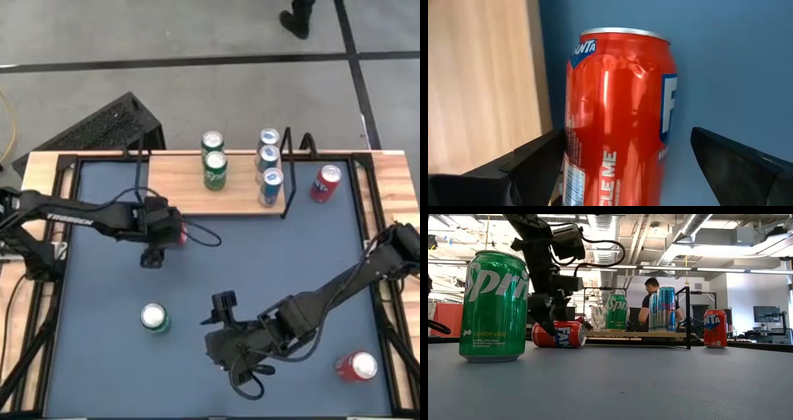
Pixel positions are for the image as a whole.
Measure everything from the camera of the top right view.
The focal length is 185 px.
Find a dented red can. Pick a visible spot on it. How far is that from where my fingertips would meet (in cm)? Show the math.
Where the fingertips would meet: pixel (629, 137), depth ≈ 11.0 cm
Dented red can: pixel (619, 109), depth ≈ 7.8 cm
Ahead = object depth − fingertip depth = 7.8 − 11.0 = -3.2 cm
Right of the fingertips ≈ -0.7 cm
Down from the fingertips ≈ -1.7 cm
Straight-line distance = √(ahead² + right² + down²) = √((-3.2)² + (-0.7)² + (-1.7)²) = 3.7 cm
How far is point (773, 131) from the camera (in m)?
0.11
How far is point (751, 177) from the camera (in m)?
0.07
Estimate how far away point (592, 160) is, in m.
0.08
